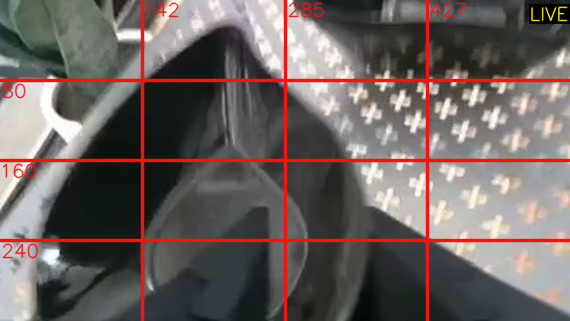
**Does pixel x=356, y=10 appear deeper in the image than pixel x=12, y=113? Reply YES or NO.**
NO.

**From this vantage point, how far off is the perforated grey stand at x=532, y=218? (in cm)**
Roughly 13.6cm.

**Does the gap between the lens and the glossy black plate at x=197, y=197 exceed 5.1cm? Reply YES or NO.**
YES.

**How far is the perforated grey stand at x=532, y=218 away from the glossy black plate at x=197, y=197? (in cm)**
Around 9.4cm.

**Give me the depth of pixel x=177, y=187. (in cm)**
Estimated at 12.8cm.

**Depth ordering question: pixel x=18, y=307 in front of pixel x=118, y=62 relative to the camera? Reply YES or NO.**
YES.

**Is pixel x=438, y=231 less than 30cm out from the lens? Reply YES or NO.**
YES.

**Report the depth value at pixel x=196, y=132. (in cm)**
Estimated at 12.6cm.

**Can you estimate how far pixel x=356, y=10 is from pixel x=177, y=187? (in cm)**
It's about 9.7cm.

